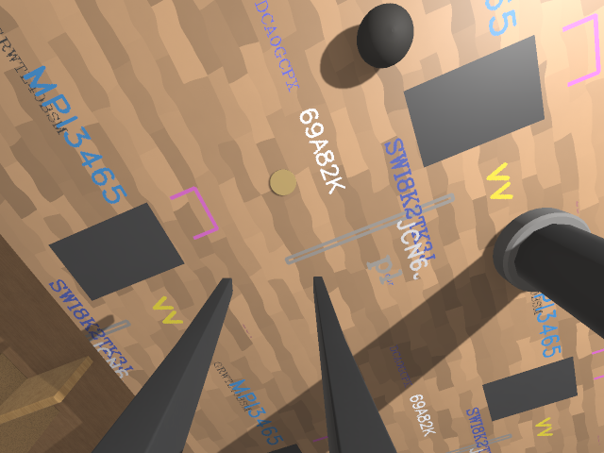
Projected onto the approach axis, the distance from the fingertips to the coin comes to 176 millimetres.
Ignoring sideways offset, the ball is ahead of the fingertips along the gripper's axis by 134 millimetres.
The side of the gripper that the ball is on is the right.
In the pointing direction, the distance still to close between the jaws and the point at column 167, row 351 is 182 millimetres.
